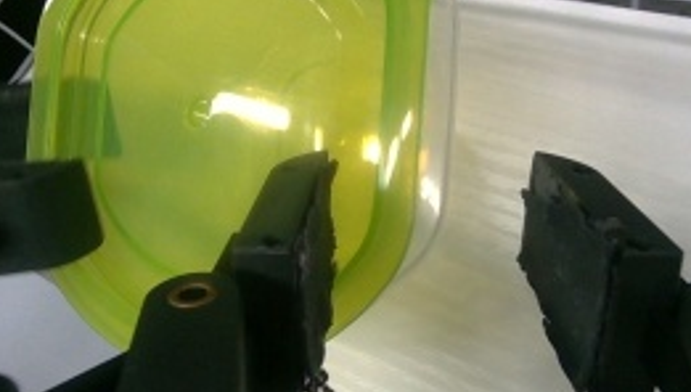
I need the actual distance from the spot at x=525, y=94 to the spot at x=419, y=290, not the on-screen one. Roughly is fine.
I'd say 68 millimetres.

How far into the scene is the lid near x=223, y=109, counting from the camera? Roughly is fine.
It's roughly 133 millimetres from the lens.

Depth reading at the spot at x=525, y=94? Roughly is fine.
I'd estimate 172 millimetres.

Is the spot at x=258, y=282 more in the foreground than the spot at x=385, y=186?
yes

What's the distance to the spot at x=356, y=64 from the camera position? Roughly is fine.
I'd say 120 millimetres.

I need to know which is nearer the camera, the spot at x=398, y=131 or the spot at x=583, y=115.
The nearer one is the spot at x=398, y=131.

What's the straight distance from the lid near x=223, y=109 over to the spot at x=583, y=115? Roughly is fine.
It's about 101 millimetres.

Report the depth value at the spot at x=419, y=290. Roughly is fine.
Looks like 158 millimetres.

